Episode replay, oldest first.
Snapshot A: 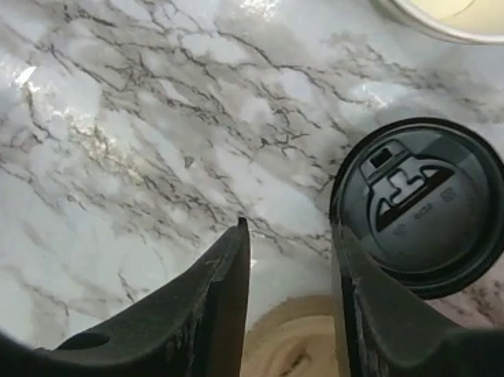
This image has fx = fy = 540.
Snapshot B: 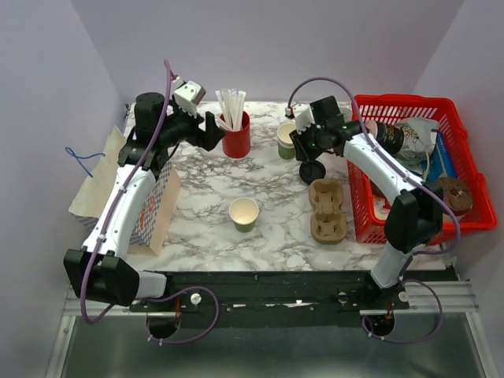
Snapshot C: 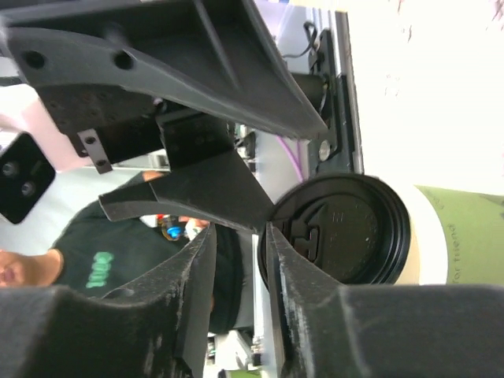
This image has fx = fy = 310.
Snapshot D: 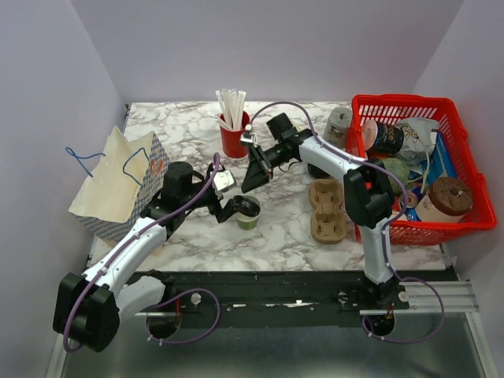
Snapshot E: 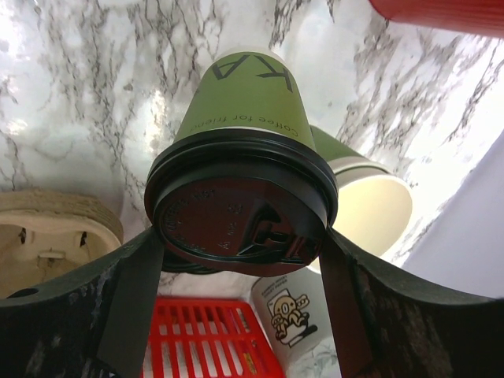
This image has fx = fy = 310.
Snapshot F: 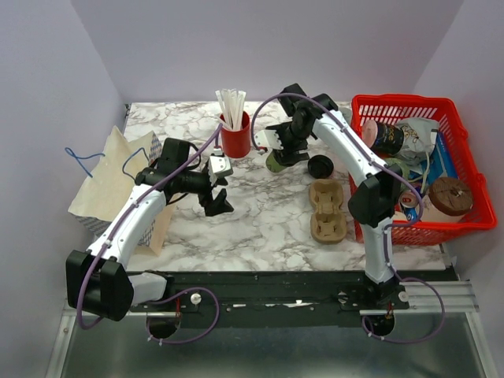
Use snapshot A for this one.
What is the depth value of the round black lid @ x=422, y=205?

27.3 cm

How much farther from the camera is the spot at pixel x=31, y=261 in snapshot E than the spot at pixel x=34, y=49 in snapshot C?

15.2 cm

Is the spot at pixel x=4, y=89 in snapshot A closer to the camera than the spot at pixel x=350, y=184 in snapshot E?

no

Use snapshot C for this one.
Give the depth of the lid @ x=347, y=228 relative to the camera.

17.6 cm

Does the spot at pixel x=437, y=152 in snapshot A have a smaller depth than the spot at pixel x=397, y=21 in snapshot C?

yes

